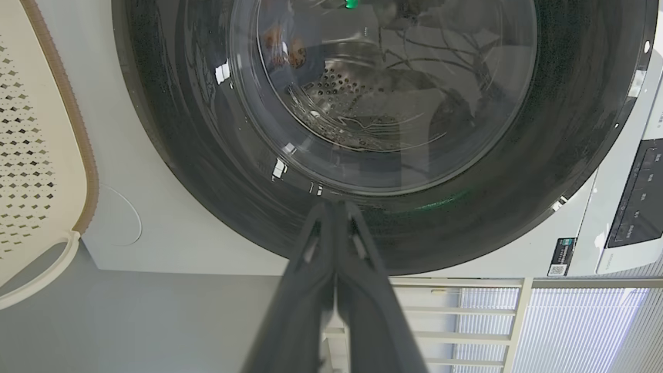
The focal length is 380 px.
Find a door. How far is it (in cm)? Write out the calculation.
Pixel: (160, 109)
Opposite edges: (124, 76), (634, 76)
Size in pixels = 634 - 124 = 510 px
Actual size: about 42.9 cm
Distance = focal length * actual size / size in pixels = 380 * 42.9 / 510 = 32.0 cm
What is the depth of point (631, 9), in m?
0.272
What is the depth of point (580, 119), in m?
0.319
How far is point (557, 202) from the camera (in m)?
0.352
